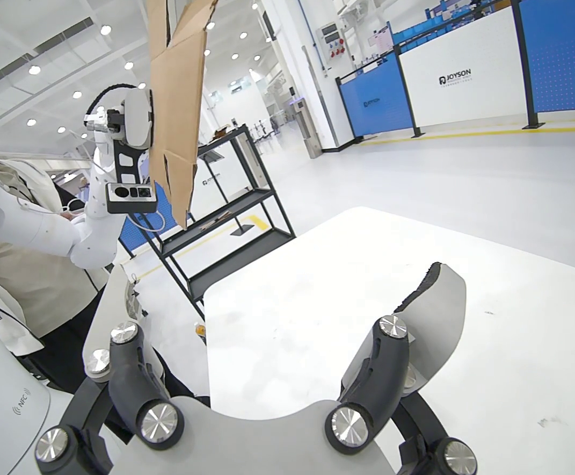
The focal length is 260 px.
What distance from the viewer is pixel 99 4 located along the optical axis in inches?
121.20

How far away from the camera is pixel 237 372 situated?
1.509ft

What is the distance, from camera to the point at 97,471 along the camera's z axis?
5.6 cm

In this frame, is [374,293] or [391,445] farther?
[374,293]

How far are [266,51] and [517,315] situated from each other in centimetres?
627.9

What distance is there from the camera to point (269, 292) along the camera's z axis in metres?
0.646

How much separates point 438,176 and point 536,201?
88.3 cm

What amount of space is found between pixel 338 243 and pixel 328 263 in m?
0.090

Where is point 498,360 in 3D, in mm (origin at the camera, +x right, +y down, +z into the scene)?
(258, 151, 311)

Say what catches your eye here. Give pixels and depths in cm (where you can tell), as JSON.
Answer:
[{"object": "black shelf rack", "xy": [225, 198]}, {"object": "person", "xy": [29, 283], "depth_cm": 61.6}, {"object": "carton", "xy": [177, 90]}]

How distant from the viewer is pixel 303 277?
25.32 inches

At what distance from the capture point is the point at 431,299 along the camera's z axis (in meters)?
0.094

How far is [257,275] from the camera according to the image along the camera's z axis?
744mm

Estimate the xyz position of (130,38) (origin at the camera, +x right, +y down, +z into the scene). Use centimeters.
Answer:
(-247.3, -313.5, 389.2)

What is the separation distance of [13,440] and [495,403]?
550 millimetres

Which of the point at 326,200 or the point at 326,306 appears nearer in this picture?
the point at 326,306

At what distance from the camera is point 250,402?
0.394 meters
